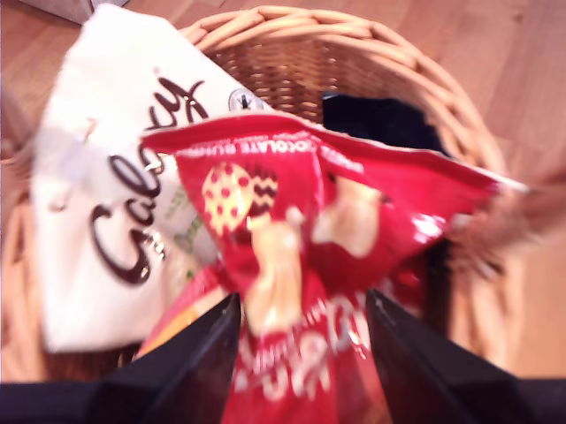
Tell me the distance from the camera to the spot at pixel (462,319). Answer in a sentence.
The distance from the camera to the spot at pixel (462,319) is 15.6 cm.
Tell me the distance from the camera to the spot at pixel (425,129). Answer in a sentence.
The distance from the camera to the spot at pixel (425,129) is 18.2 cm.
Tell me the distance from the camera to the spot at pixel (177,20). Answer in a sentence.
The distance from the camera to the spot at pixel (177,20) is 36.9 cm.
